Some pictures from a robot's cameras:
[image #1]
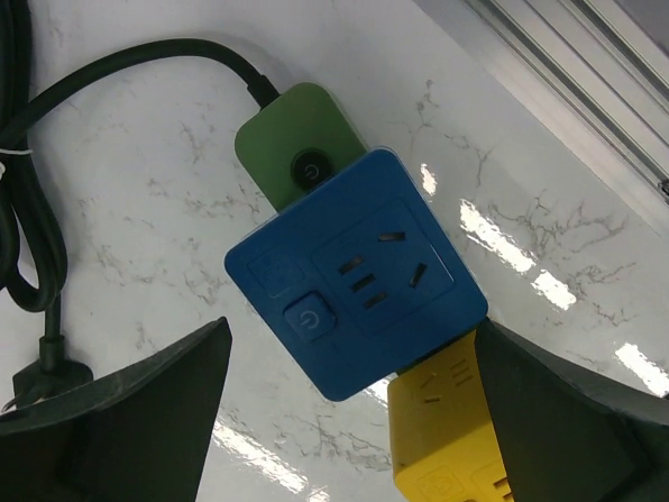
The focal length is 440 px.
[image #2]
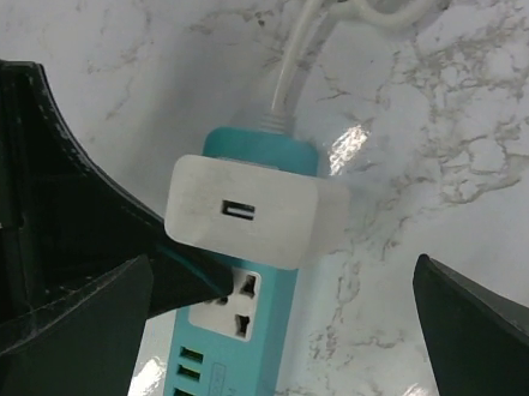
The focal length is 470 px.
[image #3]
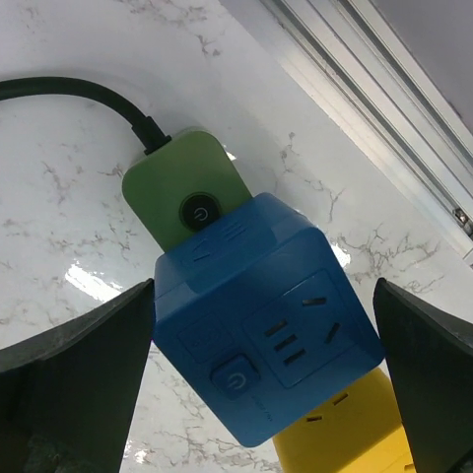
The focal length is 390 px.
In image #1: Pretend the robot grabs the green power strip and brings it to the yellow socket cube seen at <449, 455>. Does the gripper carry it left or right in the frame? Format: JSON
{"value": "right"}
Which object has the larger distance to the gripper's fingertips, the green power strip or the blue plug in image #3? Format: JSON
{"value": "green power strip"}
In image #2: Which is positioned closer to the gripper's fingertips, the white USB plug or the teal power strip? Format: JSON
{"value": "white USB plug"}
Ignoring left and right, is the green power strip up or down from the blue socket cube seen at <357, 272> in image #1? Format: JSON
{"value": "up"}
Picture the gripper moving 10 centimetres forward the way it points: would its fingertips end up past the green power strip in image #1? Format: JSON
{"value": true}
